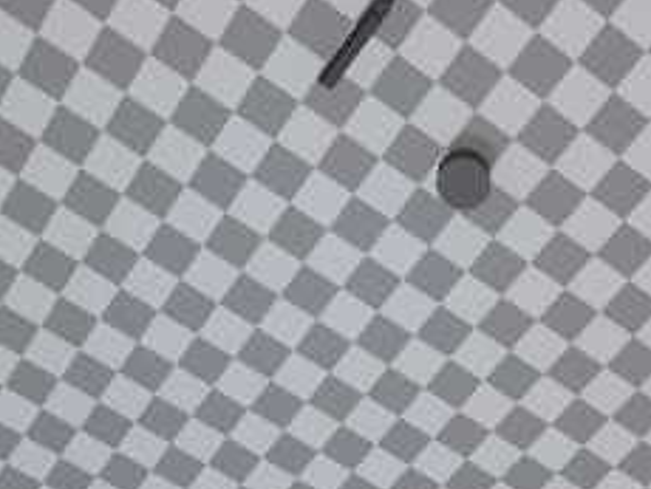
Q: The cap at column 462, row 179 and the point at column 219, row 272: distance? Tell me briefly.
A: Around 12 cm.
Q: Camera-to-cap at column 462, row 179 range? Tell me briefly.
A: I'd estimate 39 cm.
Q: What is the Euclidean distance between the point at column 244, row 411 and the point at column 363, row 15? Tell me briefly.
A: I get 19 cm.
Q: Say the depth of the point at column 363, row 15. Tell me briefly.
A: It's 38 cm away.
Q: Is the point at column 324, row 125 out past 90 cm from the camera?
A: no
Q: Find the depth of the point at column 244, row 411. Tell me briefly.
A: About 46 cm.
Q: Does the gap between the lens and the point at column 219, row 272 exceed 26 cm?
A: yes
